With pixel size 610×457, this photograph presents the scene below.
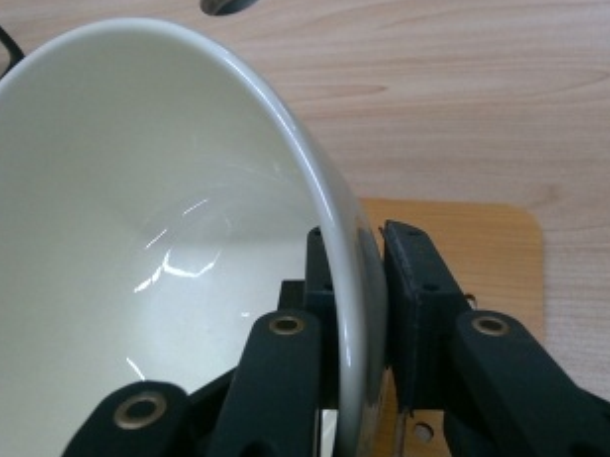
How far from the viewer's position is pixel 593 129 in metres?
0.169

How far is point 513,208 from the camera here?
0.160 meters

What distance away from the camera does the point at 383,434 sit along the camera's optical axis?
0.443ft

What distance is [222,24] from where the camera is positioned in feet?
0.903

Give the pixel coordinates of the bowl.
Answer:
[107,268]

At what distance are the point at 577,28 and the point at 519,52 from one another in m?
0.029

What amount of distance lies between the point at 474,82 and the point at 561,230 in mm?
84

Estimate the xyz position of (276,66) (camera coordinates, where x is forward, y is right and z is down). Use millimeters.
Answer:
(241, -16, -91)

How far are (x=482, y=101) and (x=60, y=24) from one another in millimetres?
316

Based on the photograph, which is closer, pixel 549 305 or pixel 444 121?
pixel 549 305

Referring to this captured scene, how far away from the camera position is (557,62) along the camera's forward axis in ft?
0.623

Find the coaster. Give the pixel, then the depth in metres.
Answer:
(484,260), 0.154 metres

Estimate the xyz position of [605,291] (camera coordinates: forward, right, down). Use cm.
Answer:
(13.9, 10.1, 2.1)

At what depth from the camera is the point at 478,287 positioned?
0.493 ft

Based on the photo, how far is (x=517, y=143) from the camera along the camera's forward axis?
0.176 meters

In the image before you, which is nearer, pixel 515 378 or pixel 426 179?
pixel 515 378

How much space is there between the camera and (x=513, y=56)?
0.198 metres

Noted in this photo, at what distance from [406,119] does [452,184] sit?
42mm

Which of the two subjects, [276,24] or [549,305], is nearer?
[549,305]
